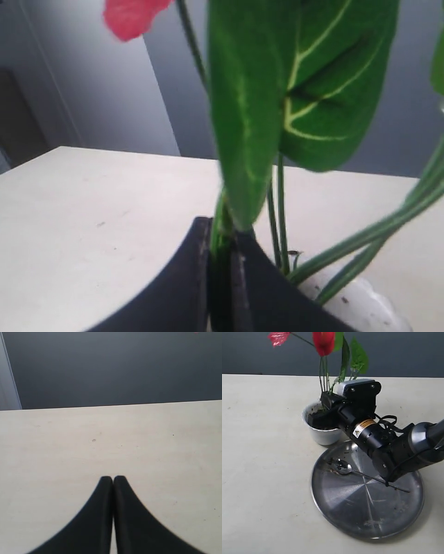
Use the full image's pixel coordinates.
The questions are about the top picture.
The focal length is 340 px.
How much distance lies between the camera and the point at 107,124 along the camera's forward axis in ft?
4.220

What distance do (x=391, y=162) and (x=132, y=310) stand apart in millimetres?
744

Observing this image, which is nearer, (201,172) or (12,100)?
(201,172)

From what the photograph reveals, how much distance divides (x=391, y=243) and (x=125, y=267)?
0.241 metres

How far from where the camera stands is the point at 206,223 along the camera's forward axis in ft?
0.361

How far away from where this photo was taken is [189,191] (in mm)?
434

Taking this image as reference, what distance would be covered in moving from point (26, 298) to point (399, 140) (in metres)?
0.664

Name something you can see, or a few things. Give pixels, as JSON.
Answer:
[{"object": "red flower", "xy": [132, 15]}]

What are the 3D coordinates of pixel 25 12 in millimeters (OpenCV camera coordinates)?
(-681, -485, 1200)

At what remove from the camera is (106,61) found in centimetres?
111.0

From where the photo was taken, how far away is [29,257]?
1.259 feet

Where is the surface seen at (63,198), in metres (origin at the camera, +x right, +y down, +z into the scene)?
(-0.226, 0.067, 0.493)

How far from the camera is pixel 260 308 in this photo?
6.7 centimetres

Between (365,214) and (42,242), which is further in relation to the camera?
(42,242)

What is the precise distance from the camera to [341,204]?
13.72 inches

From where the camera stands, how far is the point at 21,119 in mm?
1471

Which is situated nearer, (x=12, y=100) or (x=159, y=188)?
(x=159, y=188)

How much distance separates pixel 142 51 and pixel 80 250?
2.454 ft
